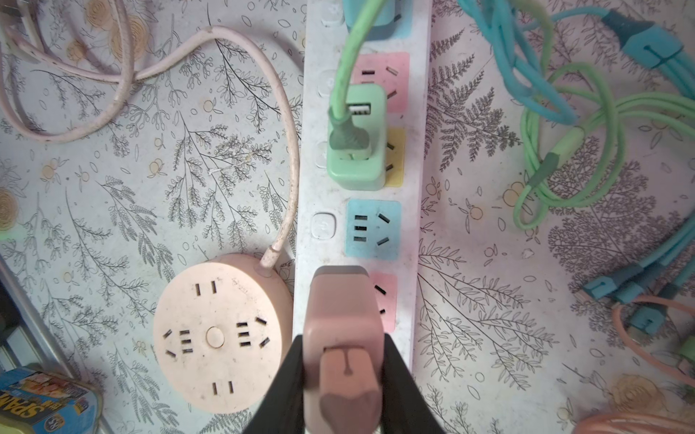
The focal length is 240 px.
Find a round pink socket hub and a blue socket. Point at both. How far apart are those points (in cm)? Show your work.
Round pink socket hub: pixel (222, 335), depth ~ 17.1 cm
Blue socket: pixel (372, 230), depth ~ 15.1 cm
Gap in the image plane ~ 12.5 cm
Depth gap = 17.1 - 15.1 = 2.0 cm
Distance = sqrt(gap in the image plane**2 + depth gap**2) = sqrt(12.5**2 + 2.0**2) = 12.7 cm
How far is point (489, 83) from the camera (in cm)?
16.7
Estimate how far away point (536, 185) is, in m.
0.153
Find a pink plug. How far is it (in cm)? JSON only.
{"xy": [340, 307], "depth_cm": 7.9}
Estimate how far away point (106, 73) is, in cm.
21.6
